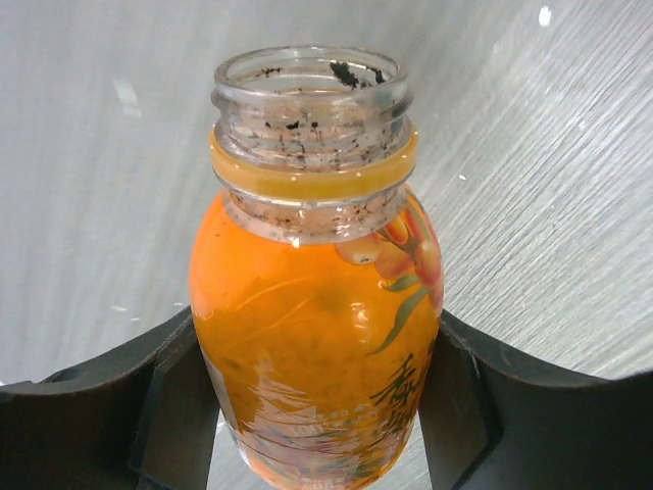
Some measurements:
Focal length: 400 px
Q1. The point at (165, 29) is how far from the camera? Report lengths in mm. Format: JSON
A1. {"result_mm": 225}

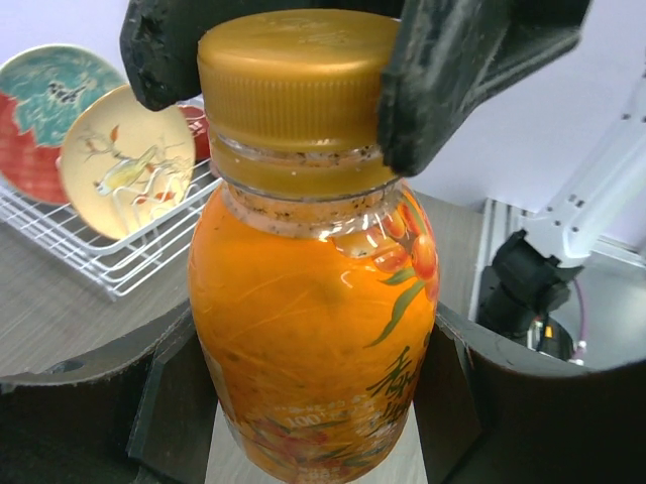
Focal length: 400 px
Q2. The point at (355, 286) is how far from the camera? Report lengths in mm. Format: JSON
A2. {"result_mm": 76}

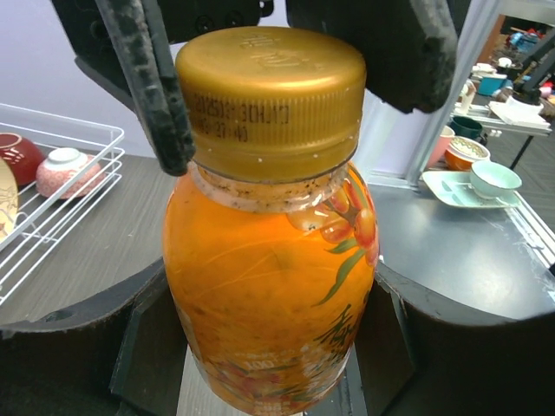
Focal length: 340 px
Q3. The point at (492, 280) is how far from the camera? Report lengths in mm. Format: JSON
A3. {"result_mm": 620}

